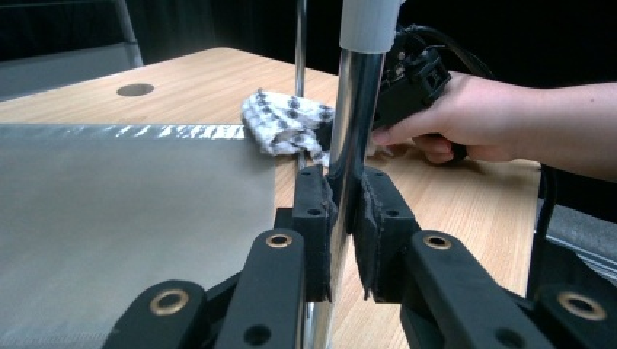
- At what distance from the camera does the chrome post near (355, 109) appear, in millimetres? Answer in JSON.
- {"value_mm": 85}
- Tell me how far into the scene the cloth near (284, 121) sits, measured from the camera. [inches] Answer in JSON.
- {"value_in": 12.6}
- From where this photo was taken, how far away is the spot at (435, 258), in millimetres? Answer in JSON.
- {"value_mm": 66}
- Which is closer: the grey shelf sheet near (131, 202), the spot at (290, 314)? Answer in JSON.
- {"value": "spot at (290, 314)"}
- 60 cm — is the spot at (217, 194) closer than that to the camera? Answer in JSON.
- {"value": true}
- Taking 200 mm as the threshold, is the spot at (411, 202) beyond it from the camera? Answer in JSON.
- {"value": true}
